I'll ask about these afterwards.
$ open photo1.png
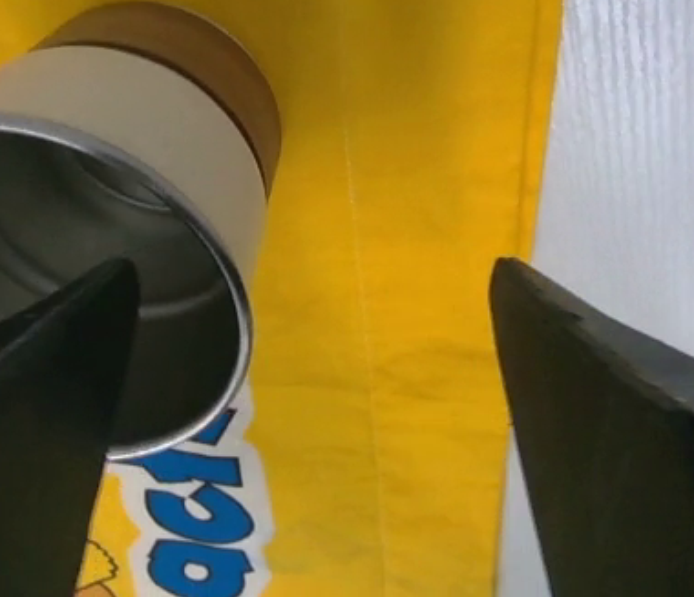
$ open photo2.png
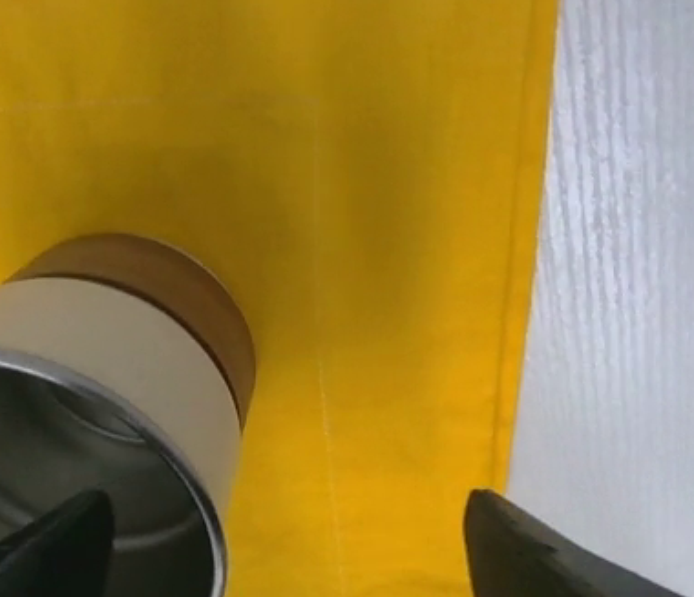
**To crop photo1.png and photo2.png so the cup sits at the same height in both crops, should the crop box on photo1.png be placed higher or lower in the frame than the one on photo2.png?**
Higher

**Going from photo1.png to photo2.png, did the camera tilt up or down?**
Up

